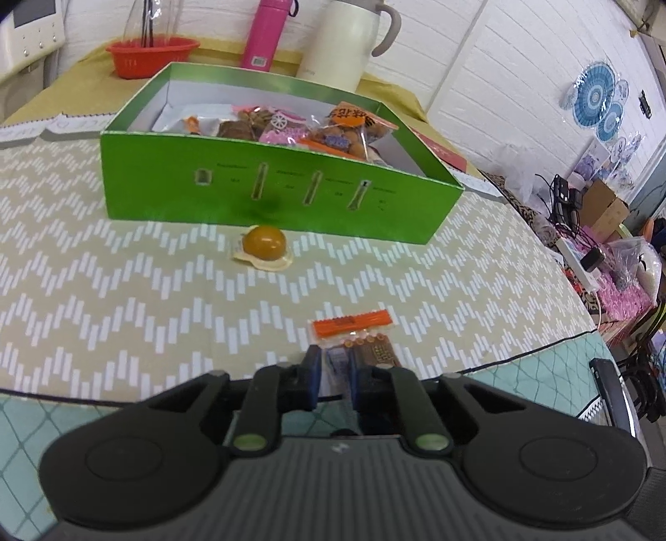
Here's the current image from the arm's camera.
1. Find a red basket. Give the pixel, then the depth in meters.
(152,54), 0.330 m
2. Point to a round orange snack, then give the depth in meters.
(264,246), 0.196 m
3. Depth to the point at (595,221), please. Tell me briefly.
Estimated at 1.075 m.
4. Point to the green box, then give the depth in meters.
(271,195), 0.203 m
